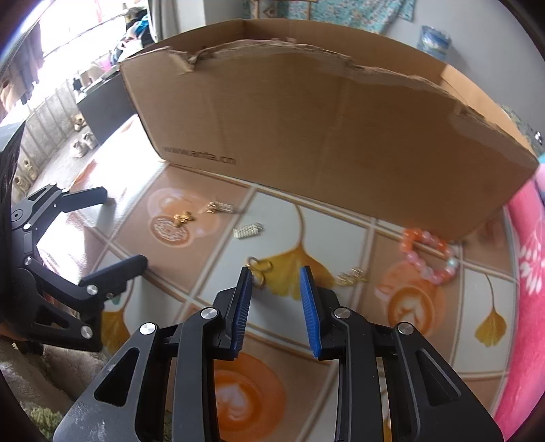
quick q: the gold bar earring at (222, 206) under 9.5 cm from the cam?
no

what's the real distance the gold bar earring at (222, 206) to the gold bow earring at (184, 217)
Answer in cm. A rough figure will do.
3 cm

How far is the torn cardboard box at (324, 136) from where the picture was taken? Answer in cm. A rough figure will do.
11 cm

